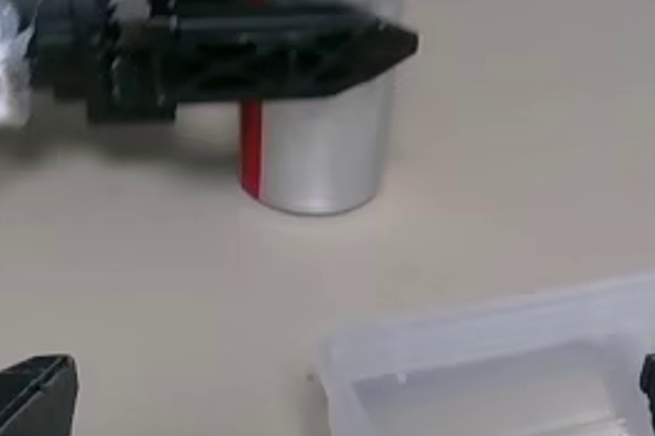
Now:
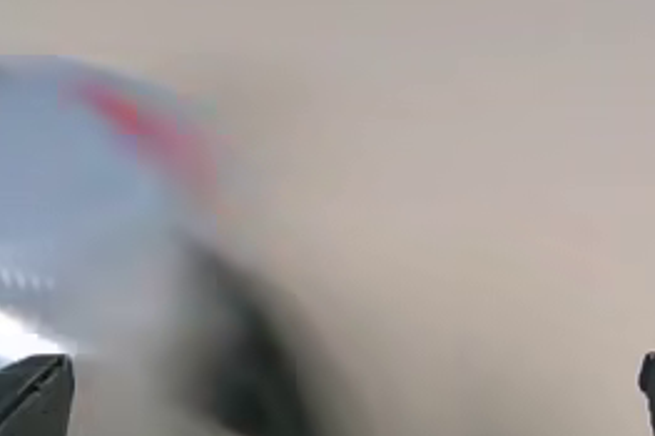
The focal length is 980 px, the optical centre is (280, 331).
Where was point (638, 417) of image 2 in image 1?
[622, 235]
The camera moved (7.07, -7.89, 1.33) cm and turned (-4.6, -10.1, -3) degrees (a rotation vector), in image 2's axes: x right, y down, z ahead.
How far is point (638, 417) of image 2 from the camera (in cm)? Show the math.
In image 1: (622, 235)
Lens distortion: small
Corrected for the turn = (622, 235) rotated by (4.6, 10.1, 3) degrees = (843, 168)
Disparity in y = 168 - 417 = -249 px
Pixels from centre = 168 - 331 = -163 px
Depth = (focal length * move down - pixels from centre * move ahead) / disparity = (980 * (-7.89) - (-163) * 1.33) / (-249) = (-7732.2 - (-216.79)) / (-249) = -7515.41 / (-249) = 30.2 cm
